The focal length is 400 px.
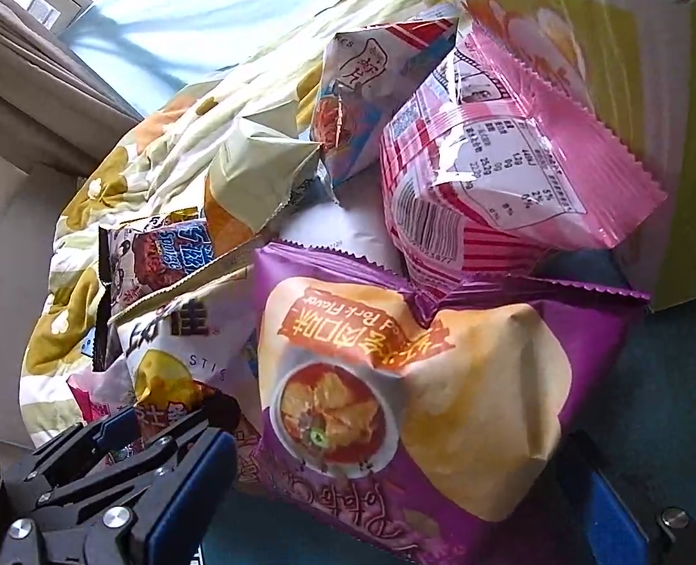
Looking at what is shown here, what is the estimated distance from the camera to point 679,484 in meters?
0.083

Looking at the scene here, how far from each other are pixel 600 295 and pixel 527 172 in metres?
0.037

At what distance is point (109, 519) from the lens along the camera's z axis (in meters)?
0.063

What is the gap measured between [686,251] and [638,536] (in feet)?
0.249

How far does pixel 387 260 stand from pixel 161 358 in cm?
11.0

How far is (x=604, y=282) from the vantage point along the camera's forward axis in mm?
131

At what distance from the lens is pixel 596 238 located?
0.080 metres

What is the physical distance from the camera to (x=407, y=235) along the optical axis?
131 millimetres

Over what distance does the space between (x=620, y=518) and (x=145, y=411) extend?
182 mm

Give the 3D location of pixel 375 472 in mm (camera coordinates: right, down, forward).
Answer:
(6, 43, 82)

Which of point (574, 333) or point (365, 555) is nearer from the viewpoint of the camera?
point (574, 333)

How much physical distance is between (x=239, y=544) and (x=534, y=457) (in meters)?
0.187

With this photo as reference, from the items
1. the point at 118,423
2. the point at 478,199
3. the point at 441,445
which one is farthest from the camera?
the point at 118,423

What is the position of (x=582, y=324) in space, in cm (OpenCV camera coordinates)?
(5.4, 0.9, 7.9)

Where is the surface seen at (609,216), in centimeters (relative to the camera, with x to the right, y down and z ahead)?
(6.1, -1.7, 7.8)

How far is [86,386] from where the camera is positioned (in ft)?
0.705

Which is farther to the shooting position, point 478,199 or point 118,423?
point 118,423

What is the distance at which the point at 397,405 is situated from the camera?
0.082 meters

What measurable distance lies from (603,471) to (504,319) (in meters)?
0.047

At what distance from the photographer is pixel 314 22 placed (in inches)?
34.58

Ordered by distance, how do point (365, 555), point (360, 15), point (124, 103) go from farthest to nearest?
point (124, 103) → point (360, 15) → point (365, 555)

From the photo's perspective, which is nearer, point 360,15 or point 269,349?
point 269,349

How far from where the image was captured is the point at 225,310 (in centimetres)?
16.3
